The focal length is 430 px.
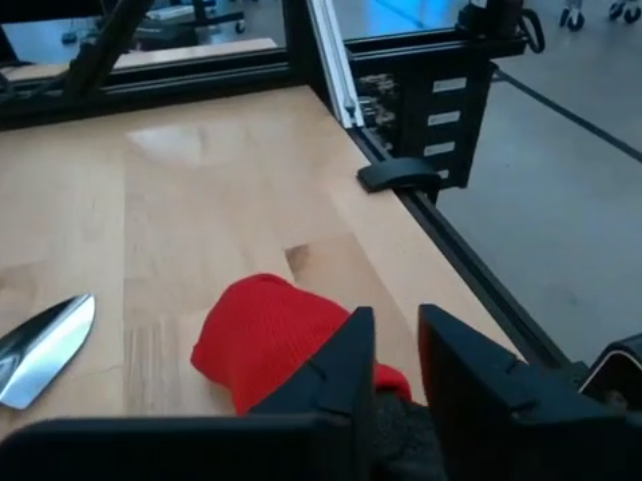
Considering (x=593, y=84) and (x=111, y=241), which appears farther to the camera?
(x=593, y=84)

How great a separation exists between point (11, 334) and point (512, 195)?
1778 mm

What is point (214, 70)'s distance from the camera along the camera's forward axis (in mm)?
481

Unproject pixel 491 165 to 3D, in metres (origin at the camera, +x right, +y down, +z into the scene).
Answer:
(0.772, -0.341, 1.905)

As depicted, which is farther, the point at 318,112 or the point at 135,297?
the point at 318,112

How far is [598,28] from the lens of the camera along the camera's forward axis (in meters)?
3.351

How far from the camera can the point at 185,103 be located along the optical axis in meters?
0.445

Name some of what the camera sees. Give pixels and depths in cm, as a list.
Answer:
- red cuff [270,350]: 15.3 cm

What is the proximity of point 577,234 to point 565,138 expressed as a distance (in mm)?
795

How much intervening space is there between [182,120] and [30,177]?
133mm

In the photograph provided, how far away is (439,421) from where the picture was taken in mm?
87

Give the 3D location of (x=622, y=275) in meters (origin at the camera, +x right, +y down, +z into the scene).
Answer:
(0.992, 0.117, 1.344)

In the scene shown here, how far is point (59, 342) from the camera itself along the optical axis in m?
0.224

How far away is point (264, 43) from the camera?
53.7 cm

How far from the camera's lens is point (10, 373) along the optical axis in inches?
8.24

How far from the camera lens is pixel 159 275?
0.875 ft

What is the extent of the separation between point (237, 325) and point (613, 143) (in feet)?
7.905

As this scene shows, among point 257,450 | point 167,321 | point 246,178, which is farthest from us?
point 246,178
